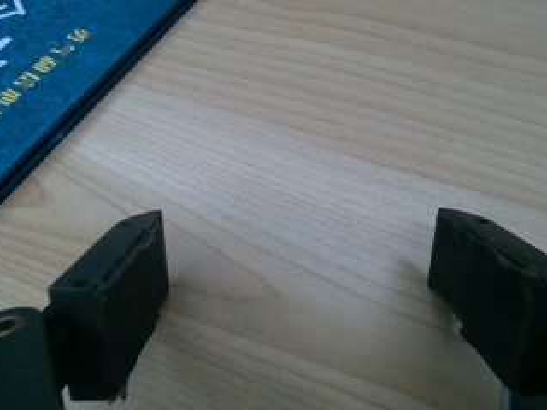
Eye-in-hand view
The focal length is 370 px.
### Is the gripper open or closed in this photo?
It is open

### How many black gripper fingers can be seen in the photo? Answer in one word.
Two

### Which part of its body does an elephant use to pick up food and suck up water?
An elephant uses its trunk to pick up food and suck up water.

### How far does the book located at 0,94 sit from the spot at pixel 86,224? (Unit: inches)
About 2.8 inches

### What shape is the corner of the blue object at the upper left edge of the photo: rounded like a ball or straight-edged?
Straight-edged

